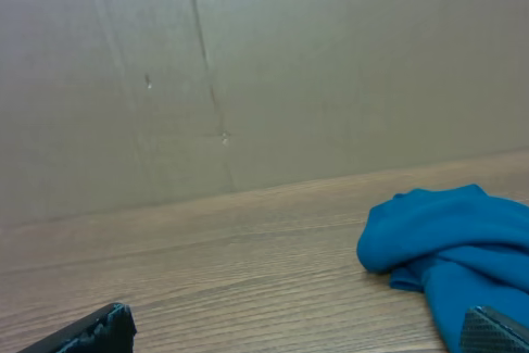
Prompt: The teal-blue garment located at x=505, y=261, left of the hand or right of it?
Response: right

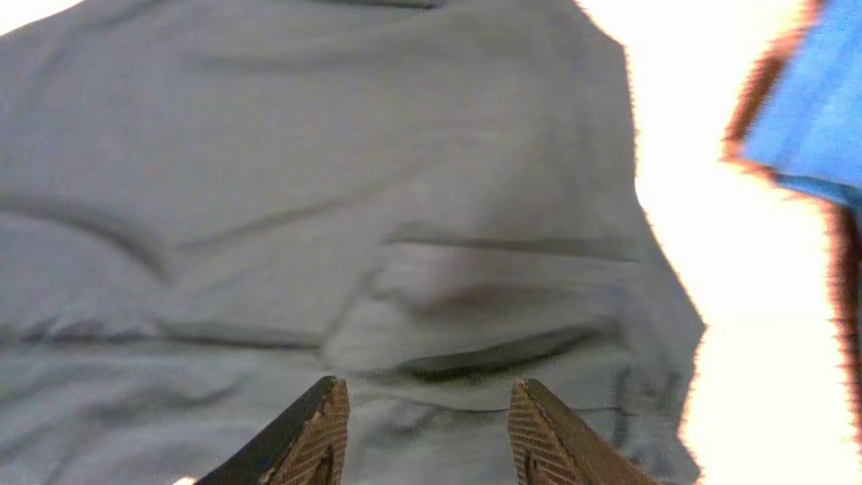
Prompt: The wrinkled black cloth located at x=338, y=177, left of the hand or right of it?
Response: left

